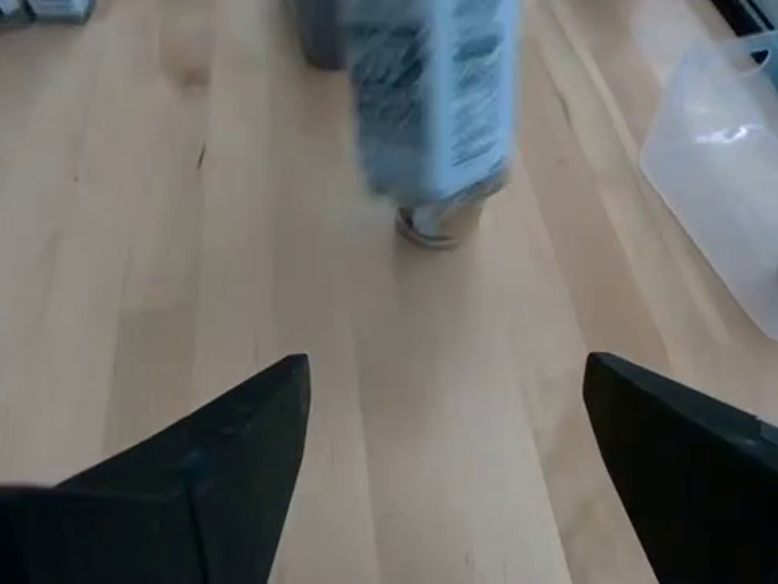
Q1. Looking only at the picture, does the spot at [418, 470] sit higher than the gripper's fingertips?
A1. No.

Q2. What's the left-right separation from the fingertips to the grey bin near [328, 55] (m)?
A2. 0.070 m to the left.

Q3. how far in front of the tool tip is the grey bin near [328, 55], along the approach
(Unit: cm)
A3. Around 37.4 cm.

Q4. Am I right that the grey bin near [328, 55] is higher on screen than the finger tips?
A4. Yes.

